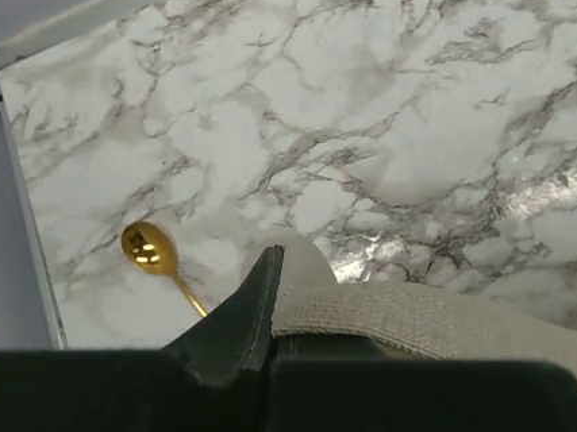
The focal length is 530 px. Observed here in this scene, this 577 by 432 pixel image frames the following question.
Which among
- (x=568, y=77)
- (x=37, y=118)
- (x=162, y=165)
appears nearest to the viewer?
(x=568, y=77)

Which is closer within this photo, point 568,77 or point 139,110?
point 568,77

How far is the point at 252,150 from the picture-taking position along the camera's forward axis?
1.576 ft

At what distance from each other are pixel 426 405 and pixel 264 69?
18.82 inches

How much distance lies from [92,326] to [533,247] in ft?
1.289

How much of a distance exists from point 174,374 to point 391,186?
423mm

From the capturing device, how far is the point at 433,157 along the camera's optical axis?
0.447 m

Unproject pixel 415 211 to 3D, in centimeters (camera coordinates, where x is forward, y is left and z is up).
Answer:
(44.6, -10.8, 0.4)

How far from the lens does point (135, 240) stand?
46.7 cm

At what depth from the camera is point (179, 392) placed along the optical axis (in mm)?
42

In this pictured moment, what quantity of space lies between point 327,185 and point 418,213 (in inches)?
3.21

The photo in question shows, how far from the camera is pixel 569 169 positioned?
1.389 feet

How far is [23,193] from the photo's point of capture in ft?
1.739

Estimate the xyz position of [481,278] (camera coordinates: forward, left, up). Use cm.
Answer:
(43.0, -15.9, -5.1)

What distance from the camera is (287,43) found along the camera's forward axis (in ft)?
1.585

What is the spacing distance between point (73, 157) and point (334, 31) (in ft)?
0.907

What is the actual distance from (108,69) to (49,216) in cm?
15.4

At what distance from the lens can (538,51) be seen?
17.19 inches

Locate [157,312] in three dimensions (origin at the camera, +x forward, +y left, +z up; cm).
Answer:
(48.4, 11.7, -8.6)

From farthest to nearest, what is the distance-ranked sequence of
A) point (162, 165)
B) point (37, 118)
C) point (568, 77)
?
1. point (37, 118)
2. point (162, 165)
3. point (568, 77)

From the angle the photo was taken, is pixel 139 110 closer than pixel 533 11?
No

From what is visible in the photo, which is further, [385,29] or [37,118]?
[37,118]

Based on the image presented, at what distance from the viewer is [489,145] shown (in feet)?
1.437
